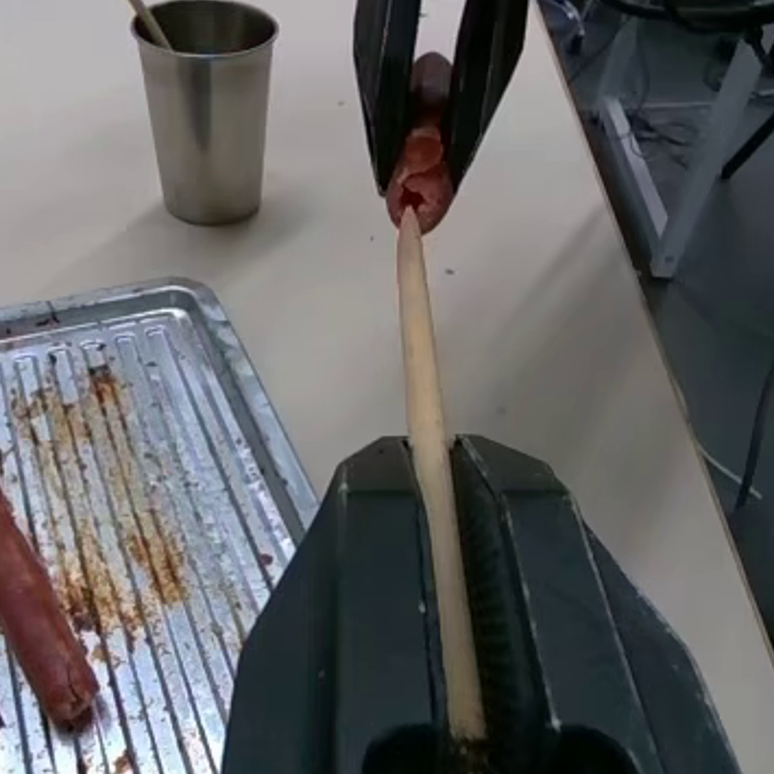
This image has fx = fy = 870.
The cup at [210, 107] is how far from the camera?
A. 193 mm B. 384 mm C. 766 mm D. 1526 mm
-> B. 384 mm
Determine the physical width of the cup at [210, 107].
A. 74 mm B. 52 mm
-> B. 52 mm
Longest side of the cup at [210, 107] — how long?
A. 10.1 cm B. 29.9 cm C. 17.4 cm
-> A. 10.1 cm
